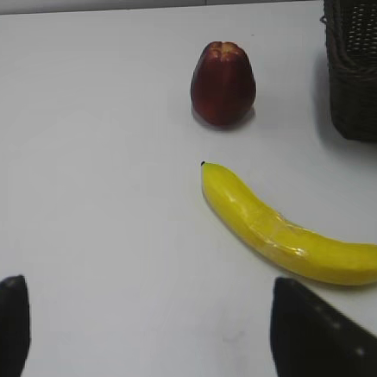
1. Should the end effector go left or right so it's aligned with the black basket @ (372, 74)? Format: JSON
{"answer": "right"}
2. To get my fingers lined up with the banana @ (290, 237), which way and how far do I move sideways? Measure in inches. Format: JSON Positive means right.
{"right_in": 4.9}
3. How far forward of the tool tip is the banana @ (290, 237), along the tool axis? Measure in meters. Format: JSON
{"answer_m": 0.226}
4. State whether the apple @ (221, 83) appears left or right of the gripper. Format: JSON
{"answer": "right"}
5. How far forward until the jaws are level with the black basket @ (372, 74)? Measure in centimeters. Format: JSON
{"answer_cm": 30.8}
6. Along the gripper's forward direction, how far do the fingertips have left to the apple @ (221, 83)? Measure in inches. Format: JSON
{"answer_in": 14.6}
